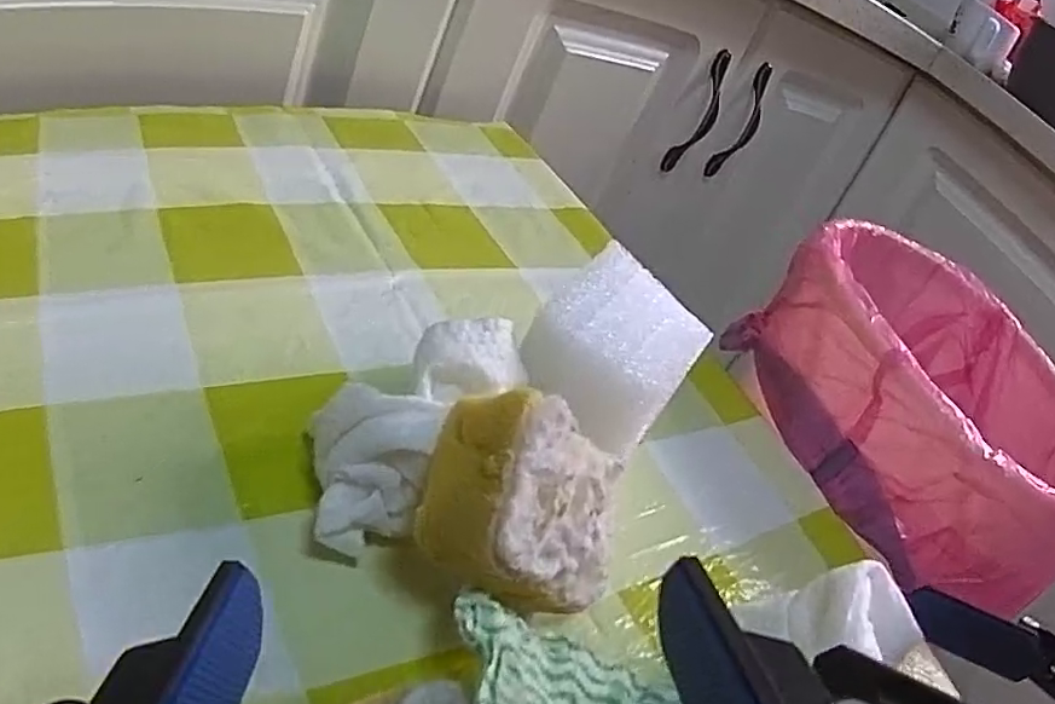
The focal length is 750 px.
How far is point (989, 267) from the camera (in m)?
0.67
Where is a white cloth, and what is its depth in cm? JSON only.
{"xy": [376, 440], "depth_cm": 20.9}
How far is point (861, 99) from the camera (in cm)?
70.8
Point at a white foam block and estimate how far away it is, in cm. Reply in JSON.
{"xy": [610, 342], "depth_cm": 23.7}
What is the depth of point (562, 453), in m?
0.20
